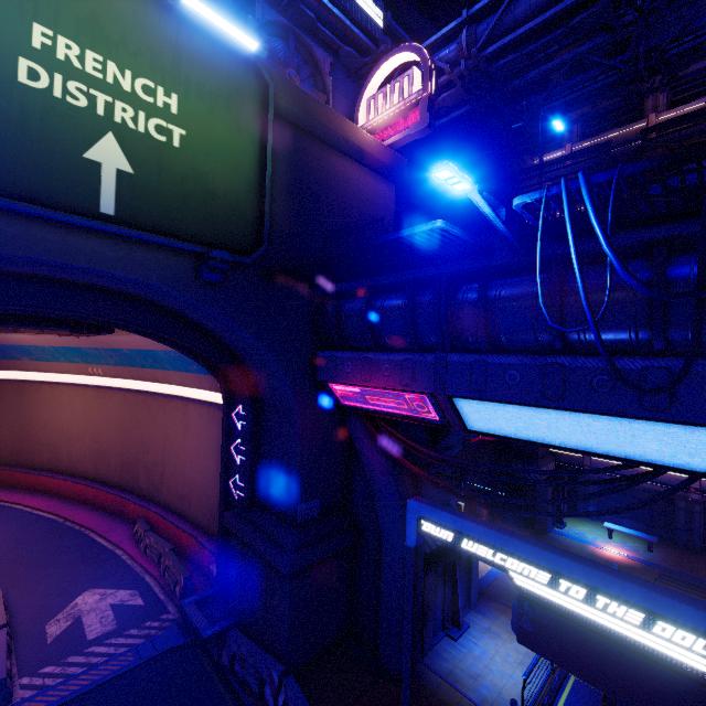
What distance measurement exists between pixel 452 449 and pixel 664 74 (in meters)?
19.8

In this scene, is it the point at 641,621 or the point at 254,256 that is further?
the point at 254,256

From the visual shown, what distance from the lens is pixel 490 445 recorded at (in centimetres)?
2423

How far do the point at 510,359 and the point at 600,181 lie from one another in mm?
3783

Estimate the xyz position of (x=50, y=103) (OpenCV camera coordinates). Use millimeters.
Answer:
(-5820, -4803, 6785)

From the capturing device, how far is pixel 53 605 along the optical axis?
1421cm

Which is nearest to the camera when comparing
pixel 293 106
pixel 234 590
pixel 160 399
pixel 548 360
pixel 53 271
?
pixel 548 360

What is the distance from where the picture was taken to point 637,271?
6188 millimetres

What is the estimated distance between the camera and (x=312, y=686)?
35.7ft

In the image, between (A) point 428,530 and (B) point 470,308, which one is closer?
(A) point 428,530

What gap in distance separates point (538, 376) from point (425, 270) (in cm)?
363

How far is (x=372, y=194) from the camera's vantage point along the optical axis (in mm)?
14086

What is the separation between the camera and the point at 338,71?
16.7 metres

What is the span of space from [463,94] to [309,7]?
7190 mm

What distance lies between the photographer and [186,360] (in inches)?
672

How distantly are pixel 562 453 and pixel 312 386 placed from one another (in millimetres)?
20482

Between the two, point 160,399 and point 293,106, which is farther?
point 160,399

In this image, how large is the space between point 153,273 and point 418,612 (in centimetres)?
1318

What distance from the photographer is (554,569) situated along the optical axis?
18.0ft

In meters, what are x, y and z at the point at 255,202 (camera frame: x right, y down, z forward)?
(-2.72, -4.19, 9.82)

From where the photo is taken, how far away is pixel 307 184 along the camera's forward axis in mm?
11852

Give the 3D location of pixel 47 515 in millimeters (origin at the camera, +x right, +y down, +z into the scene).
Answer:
(-18726, 9989, 21672)

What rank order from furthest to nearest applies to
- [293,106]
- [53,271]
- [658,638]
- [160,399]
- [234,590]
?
[160,399] → [234,590] → [293,106] → [53,271] → [658,638]
